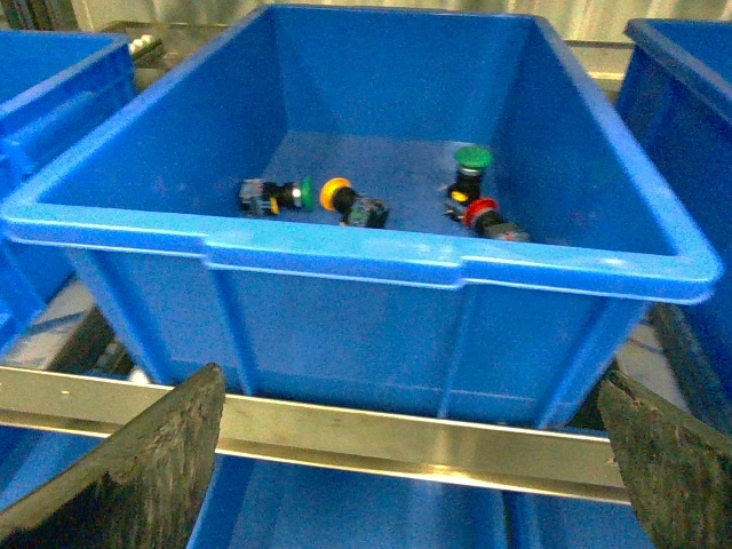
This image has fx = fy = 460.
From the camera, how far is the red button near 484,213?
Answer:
about 47.1 cm
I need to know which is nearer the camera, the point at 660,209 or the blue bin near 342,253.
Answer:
the blue bin near 342,253
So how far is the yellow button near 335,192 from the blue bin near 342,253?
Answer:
about 31.8 cm
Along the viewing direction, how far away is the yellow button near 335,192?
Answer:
about 50.7 cm
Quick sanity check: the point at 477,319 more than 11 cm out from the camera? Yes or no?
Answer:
yes
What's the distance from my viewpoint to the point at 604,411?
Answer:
about 9.8 cm
